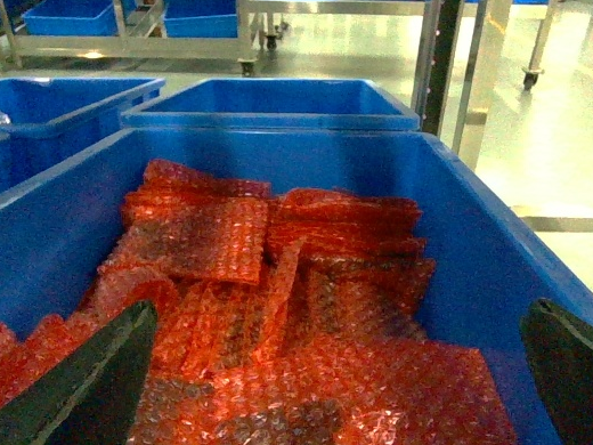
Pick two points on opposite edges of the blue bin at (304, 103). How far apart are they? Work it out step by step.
Physical size ≈ 35.3 cm
Edge pixels: (150, 101), (404, 105)
Size in the image = √((404 − 150)² + (105 − 101)²) = 254 px
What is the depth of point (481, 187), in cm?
34.3
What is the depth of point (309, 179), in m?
0.535
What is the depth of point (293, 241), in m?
0.418
